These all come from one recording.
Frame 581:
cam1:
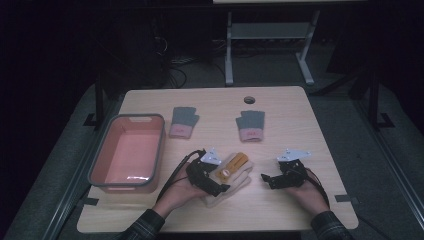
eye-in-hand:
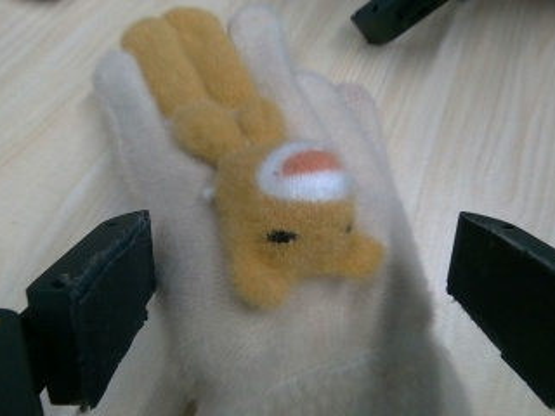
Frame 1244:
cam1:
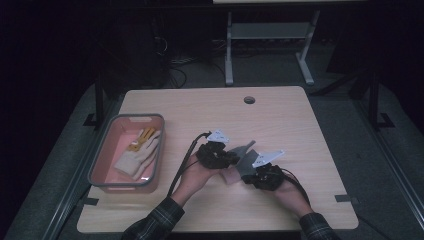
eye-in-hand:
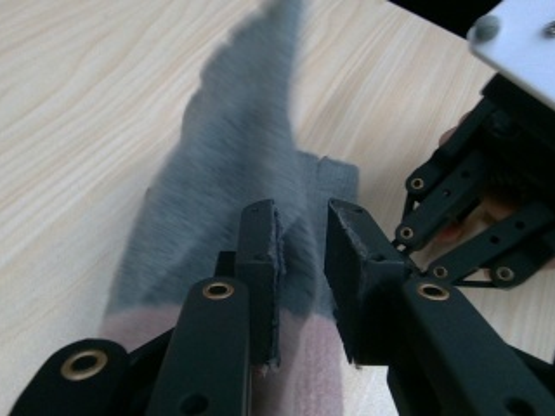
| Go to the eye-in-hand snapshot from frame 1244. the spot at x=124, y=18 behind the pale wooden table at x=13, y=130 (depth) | 0.069 m |
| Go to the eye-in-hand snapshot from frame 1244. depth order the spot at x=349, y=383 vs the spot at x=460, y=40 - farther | the spot at x=460, y=40 |
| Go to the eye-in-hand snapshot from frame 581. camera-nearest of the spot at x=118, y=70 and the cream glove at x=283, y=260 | the cream glove at x=283, y=260 |
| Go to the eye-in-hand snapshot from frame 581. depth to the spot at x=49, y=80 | 0.162 m |
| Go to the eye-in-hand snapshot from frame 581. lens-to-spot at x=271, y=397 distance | 0.091 m |
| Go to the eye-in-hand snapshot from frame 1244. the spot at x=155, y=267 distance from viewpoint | 0.173 m |
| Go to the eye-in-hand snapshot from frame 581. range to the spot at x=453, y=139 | 0.175 m |
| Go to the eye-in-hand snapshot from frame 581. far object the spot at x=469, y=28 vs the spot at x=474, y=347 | the spot at x=469, y=28 |
